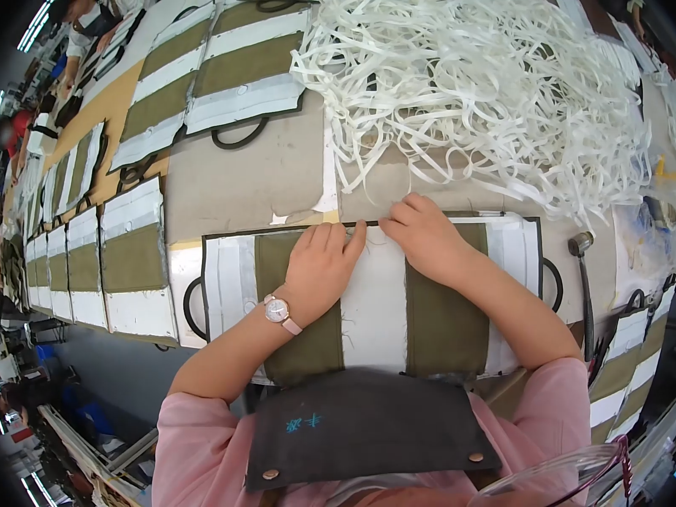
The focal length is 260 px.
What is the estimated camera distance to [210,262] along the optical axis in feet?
1.228

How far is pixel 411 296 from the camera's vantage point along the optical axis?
33.9 cm

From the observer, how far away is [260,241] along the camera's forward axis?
369mm

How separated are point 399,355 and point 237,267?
0.266m

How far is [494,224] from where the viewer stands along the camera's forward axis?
12.76 inches

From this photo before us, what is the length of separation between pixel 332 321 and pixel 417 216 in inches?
7.05

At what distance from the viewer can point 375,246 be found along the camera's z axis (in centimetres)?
34.9

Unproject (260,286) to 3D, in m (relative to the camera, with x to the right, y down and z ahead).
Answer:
(-0.113, 0.048, 0.370)

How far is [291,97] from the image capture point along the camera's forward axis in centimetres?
36.3

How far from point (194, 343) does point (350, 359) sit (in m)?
0.279

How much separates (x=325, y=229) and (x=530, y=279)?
30.6cm

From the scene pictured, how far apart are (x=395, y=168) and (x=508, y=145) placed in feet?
0.603

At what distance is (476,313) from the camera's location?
1.055 ft

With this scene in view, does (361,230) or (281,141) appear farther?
(281,141)

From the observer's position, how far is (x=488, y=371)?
31.3 cm

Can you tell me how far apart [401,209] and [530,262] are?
217mm

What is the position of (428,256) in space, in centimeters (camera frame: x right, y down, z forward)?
(10.2, 0.3, 28.0)

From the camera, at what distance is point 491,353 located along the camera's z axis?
1.033 ft

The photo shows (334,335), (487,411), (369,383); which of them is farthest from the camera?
(334,335)

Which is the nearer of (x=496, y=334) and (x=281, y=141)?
(x=496, y=334)

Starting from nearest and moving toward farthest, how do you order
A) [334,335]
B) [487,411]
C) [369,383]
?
1. [487,411]
2. [369,383]
3. [334,335]

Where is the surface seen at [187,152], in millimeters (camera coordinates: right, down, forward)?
(-281, -190, 401)
